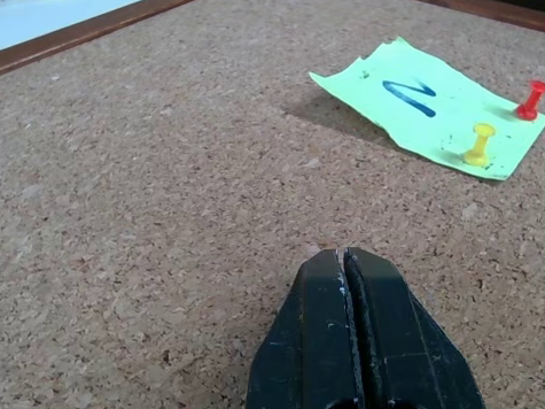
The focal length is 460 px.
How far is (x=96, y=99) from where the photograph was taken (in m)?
0.177

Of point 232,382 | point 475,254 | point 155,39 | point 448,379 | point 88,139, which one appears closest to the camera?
point 448,379

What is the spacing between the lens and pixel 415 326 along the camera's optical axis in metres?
0.066

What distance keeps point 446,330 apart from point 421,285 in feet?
0.043

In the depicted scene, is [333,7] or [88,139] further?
[333,7]

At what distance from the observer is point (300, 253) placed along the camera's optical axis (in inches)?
4.64

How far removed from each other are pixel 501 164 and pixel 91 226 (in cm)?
12.6

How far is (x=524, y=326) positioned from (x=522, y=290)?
0.035 feet

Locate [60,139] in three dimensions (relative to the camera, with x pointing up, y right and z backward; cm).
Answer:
(2.2, -7.2, -15.8)

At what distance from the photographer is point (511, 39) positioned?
21.0 centimetres

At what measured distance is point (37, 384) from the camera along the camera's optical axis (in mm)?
96

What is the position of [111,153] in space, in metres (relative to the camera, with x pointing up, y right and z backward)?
(0.017, -0.052, -0.150)

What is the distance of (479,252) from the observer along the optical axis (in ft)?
0.380

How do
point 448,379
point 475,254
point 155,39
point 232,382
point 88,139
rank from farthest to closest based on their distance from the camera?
1. point 155,39
2. point 88,139
3. point 475,254
4. point 232,382
5. point 448,379

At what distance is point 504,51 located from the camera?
20.1cm

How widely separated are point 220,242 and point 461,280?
63 mm

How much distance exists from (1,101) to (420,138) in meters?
0.158

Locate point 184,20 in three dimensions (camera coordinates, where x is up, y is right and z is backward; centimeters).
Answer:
(9.5, -4.5, -23.8)

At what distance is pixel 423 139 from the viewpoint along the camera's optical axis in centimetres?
15.1

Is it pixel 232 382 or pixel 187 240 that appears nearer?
pixel 232 382

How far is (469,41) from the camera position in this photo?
8.20 inches

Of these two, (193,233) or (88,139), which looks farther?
(88,139)
